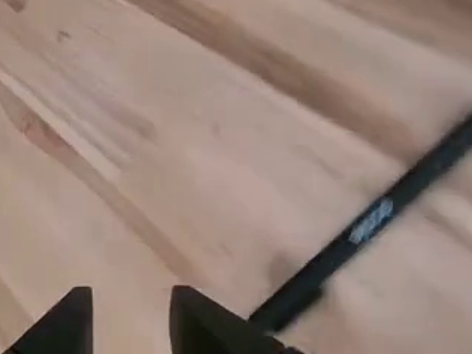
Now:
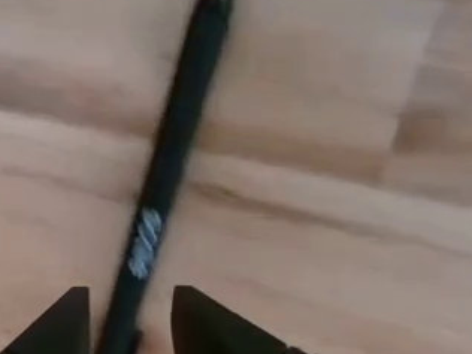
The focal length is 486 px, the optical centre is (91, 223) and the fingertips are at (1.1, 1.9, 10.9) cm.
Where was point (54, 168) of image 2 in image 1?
[330, 159]
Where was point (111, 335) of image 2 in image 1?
[294, 283]
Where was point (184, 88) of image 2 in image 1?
[451, 146]
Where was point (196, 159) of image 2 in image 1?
[434, 190]
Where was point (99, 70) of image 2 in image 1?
[398, 115]
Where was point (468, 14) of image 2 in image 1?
out of view
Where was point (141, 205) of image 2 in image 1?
[382, 197]
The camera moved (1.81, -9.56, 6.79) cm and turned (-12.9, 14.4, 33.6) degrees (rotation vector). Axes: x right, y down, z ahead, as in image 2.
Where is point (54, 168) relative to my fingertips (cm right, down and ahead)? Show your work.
In image 1: (330, 159)
Lens distortion: small
Without the rotation = (330, 159) rotated by (12.9, -14.4, -33.6) degrees = (106, -34)
Shift in y = -34 - 168 = -202 px
Pixels from centre = -34 - 223 = -257 px
Depth = (focal length * move down - pixels from centre * move ahead) / shift = (486 * (-9.56) - (-257) * 6.79) / (-202) = (-4646.16 - (-1745.03)) / (-202) = -2901.13 / (-202) = 14.4 cm
Right of the camera = (x - centre x) * depth / focal length = (54 - 91) * 14.4 / 486 = -1.1 cm
Down from the camera = (y - centre y) * depth / focal length = (168 - 223) * 14.4 / 486 = -1.6 cm
From the fingertips = (right, down, depth) - fingertips = (-1.1, -1.6, 14.4) - (1.1, 1.9, 10.9) = (-2.2, -3.5, 3.5) cm
Between the fingers? no
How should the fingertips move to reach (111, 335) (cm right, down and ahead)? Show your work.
In image 1: (294, 283)
Lens distortion: small
Without the rotation = (294, 283) rotated by (12.9, -14.4, -33.6) degrees = (139, 96)
Shift in y = 96 - 335 = -239 px
Pixels from centre = 96 - 223 = -127 px
Depth = (focal length * move down - pixels from centre * move ahead) / shift = (486 * (-9.56) - (-127) * 6.79) / (-239) = (-4646.16 - (-862.33)) / (-239) = -3783.83 / (-239) = 15.8 cm
Right of the camera = (x - centre x) * depth / focal length = (111 - 91) * 15.8 / 486 = 0.7 cm
Down from the camera = (y - centre y) * depth / focal length = (335 - 223) * 15.8 / 486 = 3.6 cm
From the fingertips = (right, down, depth) - fingertips = (0.7, 3.6, 15.8) - (1.1, 1.9, 10.9) = (-0.4, 1.7, 4.9) cm
Between the fingers? no
